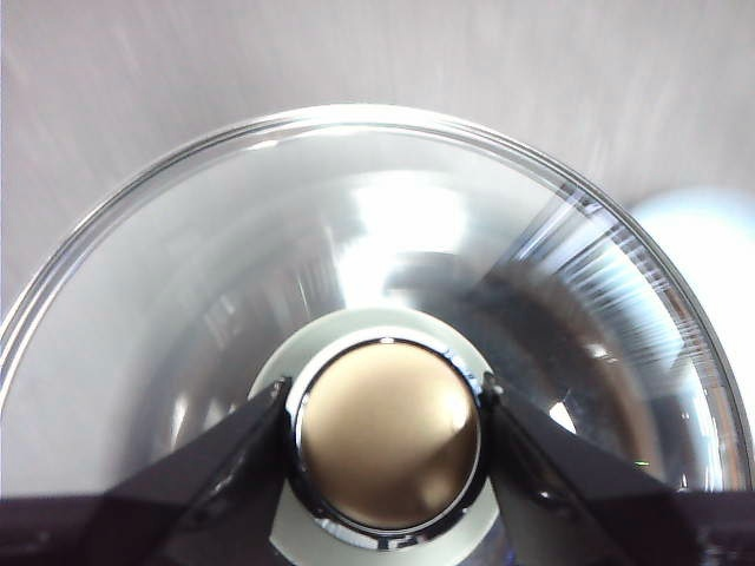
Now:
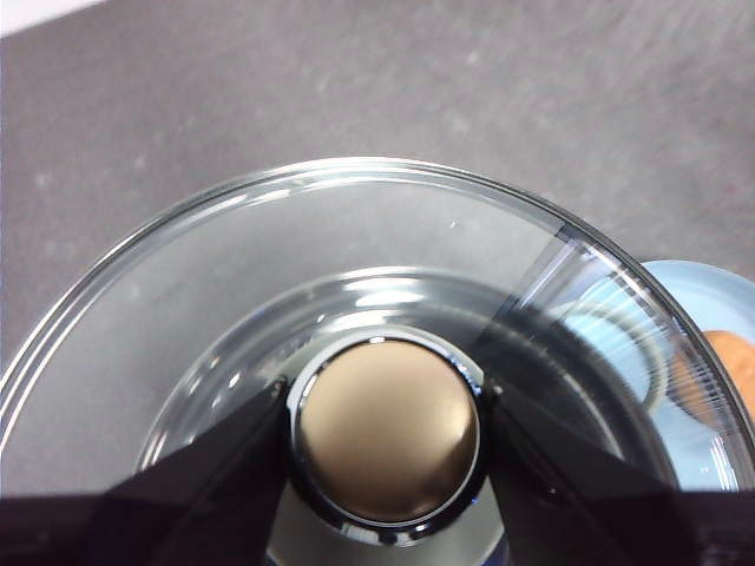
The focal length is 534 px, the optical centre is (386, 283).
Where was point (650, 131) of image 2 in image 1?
[703, 47]
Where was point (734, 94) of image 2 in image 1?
out of view
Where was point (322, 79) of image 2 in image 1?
out of view
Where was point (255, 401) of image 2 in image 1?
on the gripper
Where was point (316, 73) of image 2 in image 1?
out of view
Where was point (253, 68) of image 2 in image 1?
out of view
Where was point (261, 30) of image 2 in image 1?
out of view
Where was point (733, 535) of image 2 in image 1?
on the gripper
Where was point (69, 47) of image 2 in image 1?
out of view
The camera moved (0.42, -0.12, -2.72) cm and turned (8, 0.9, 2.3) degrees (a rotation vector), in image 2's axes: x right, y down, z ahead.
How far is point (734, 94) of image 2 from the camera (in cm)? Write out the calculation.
In image 1: out of view, so can't triangulate
Estimated depth ≈ 53.3 cm
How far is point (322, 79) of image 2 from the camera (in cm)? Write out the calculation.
In image 1: out of view, so can't triangulate
Estimated depth ≈ 52.3 cm
